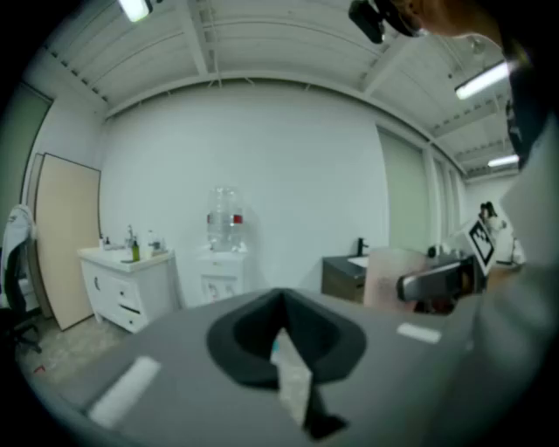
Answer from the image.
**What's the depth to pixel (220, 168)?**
42.7 inches or so.

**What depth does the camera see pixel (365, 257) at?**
I'd estimate 43.0 inches.

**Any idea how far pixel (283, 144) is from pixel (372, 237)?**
About 53.9 inches apart.

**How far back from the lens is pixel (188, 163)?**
Depth: 40.8 inches.

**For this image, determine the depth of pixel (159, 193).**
Approximately 39.0 inches.

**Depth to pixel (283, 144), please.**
About 46.1 inches from the camera.

